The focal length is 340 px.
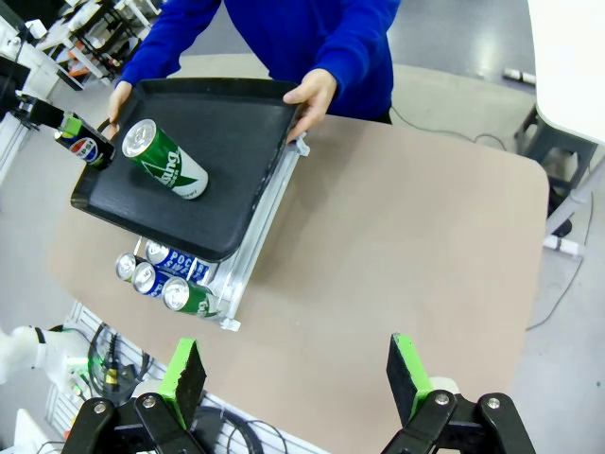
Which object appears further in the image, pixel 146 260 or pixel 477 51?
pixel 477 51

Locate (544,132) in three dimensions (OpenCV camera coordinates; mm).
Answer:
(935, -400, 1064)

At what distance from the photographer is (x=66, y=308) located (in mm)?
1904

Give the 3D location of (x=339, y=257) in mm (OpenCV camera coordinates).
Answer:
(62, 38, 585)

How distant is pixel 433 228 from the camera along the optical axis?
1.822 ft

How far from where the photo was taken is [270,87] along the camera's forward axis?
19.08 inches

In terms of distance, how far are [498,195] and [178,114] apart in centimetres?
58.8

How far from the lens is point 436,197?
22.46 inches

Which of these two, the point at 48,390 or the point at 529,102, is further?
the point at 48,390

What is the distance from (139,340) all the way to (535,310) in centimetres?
149.7

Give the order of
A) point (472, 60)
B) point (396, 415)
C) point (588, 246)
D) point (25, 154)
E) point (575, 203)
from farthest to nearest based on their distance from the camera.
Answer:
point (25, 154), point (472, 60), point (588, 246), point (575, 203), point (396, 415)

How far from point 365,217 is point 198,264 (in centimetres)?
30.9

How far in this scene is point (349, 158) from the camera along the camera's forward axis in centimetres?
64.2

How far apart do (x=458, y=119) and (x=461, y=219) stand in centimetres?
131.0

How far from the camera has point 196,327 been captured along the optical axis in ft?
2.03

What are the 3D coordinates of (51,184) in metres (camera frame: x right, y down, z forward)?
(-2.196, -0.443, 2.404)

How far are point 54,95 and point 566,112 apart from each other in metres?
4.42

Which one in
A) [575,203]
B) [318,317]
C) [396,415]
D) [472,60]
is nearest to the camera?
[396,415]

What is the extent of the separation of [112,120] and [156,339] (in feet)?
1.45

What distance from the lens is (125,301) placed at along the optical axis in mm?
689

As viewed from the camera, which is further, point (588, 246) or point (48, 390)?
point (48, 390)

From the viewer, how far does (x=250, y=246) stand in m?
0.63

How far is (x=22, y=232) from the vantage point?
93.37 inches
